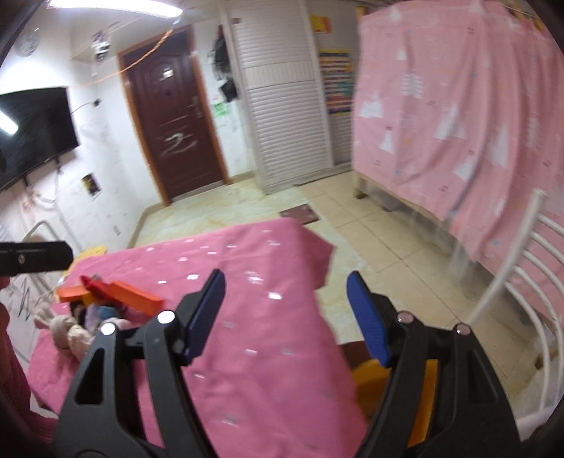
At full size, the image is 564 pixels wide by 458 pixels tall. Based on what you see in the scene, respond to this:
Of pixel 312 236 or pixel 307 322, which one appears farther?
pixel 312 236

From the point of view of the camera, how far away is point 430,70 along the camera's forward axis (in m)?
0.770

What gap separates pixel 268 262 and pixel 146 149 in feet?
8.252

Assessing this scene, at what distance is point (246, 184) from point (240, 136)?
57.7cm

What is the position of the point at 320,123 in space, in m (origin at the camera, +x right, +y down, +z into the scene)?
(0.337, -0.960, 1.946)

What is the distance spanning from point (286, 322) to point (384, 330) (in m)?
0.167

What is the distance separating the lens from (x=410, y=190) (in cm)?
117.3

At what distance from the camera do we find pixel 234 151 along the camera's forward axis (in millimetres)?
2424

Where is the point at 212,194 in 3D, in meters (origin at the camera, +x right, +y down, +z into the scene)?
(-0.851, -0.324, 2.420)

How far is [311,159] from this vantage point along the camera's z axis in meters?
2.113

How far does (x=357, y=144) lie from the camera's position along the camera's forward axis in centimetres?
151.8

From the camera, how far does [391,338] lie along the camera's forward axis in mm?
65

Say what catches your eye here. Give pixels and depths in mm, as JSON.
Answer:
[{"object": "orange box", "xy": [134, 294], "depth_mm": 220}]

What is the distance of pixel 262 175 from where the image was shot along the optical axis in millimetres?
2041

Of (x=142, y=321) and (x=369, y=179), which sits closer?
(x=142, y=321)

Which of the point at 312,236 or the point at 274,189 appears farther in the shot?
the point at 274,189

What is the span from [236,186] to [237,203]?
0.454 m

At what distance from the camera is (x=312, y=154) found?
2091 millimetres
